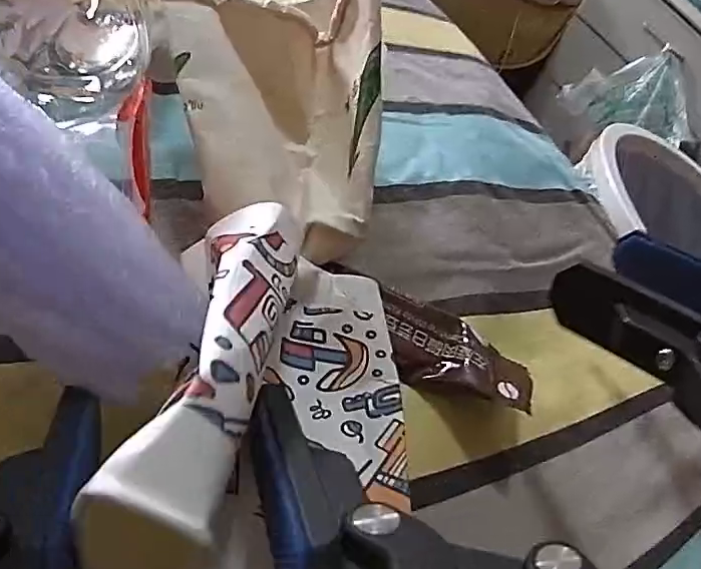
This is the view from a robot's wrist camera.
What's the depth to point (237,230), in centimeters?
~11.7 cm
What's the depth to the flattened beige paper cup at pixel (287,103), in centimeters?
~16.9 cm
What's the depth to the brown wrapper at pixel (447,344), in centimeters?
~17.0 cm
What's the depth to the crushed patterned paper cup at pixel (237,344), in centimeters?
~10.0 cm
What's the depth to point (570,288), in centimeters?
~15.6 cm
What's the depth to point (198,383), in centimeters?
~9.2 cm
